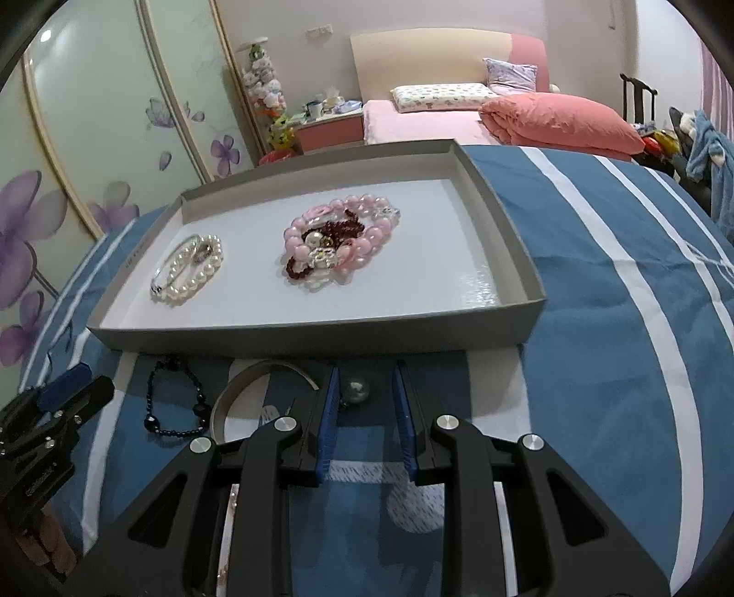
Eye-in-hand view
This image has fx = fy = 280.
Q: From this vantage point, how far off is the surface at x=359, y=118 in centimetres? Just the number.
A: 155.5
Q: Distance of the surface at x=563, y=451 from the lens in centimetres? Just the number.
A: 9.1
Q: Checking: how far is the surface at x=583, y=335 from my camera right now in centimetres? Just the number.
A: 12.4
Q: How far off is the surface at x=223, y=199 from whoever took this picture in centimetres? Just the number.
A: 28.4
Q: Please compute the straight-line distance between the surface at x=572, y=124 and the surface at x=223, y=199. (in centimetres) Just the number.
A: 119.2
Q: Is the surface at x=455, y=88 nearer to the point the photo was taken from than the surface at x=572, y=124?
A: nope
Q: distance from the surface at x=563, y=451 to the surface at x=407, y=158 in centimetres? Just the number.
A: 26.6
